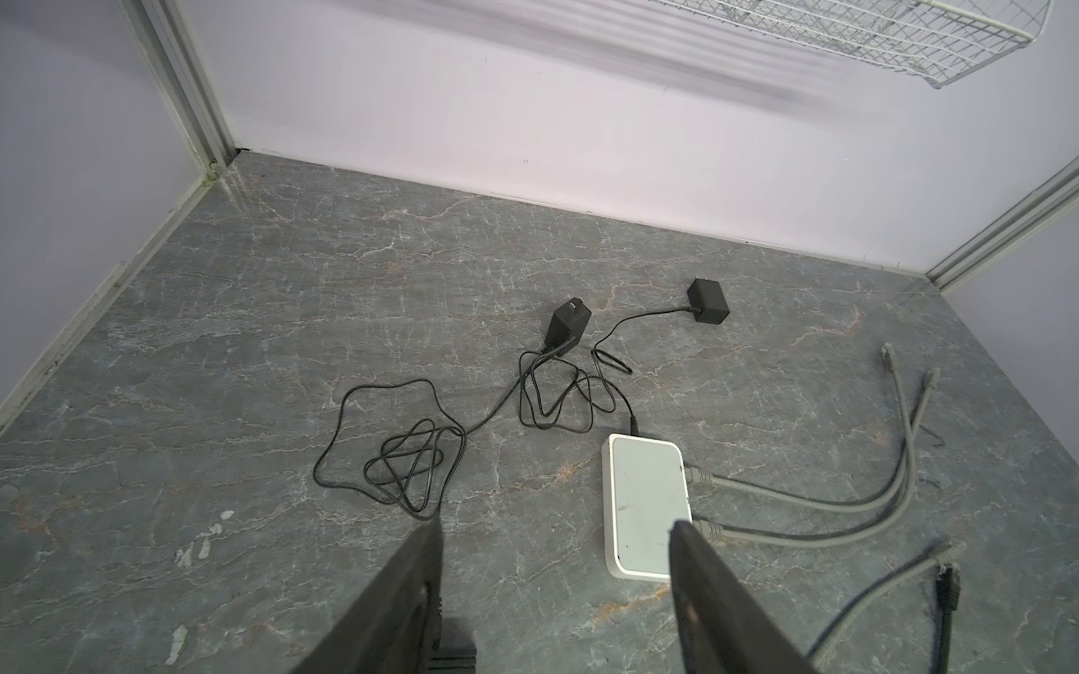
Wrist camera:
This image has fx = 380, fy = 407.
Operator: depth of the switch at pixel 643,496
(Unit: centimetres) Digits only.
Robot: 32.2
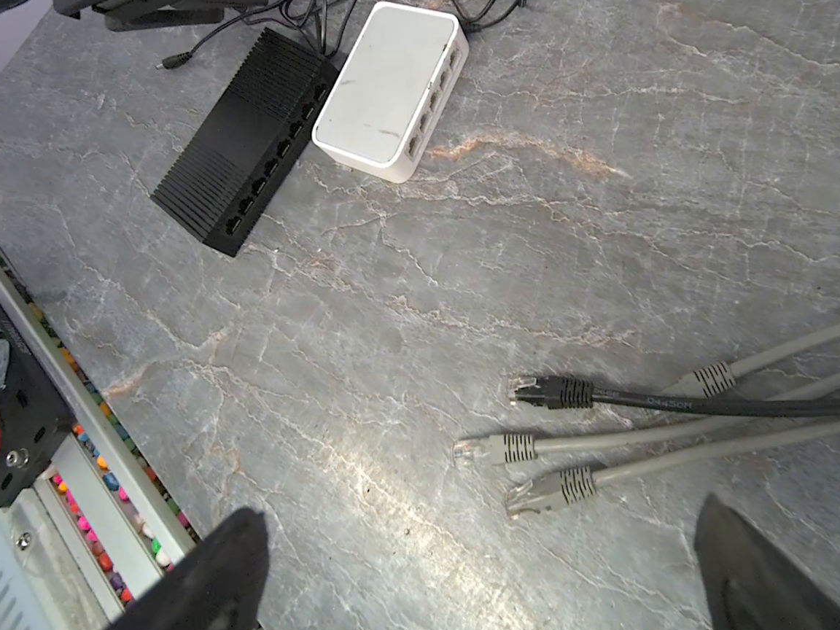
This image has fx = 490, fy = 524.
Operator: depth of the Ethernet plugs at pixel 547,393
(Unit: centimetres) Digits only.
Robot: 24.1
